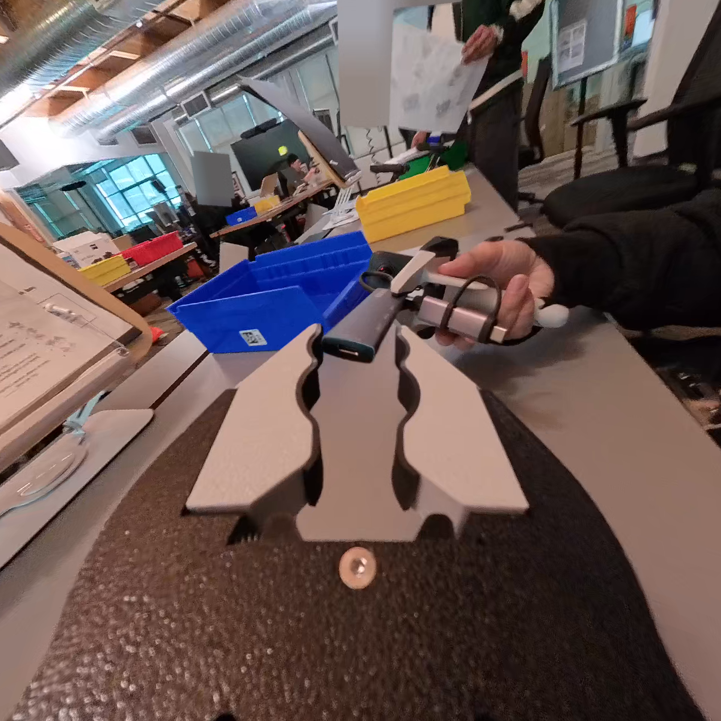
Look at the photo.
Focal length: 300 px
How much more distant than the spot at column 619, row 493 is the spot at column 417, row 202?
599 mm.
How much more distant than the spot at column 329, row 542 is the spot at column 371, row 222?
759 mm.
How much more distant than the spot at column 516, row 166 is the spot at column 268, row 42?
3417 mm.
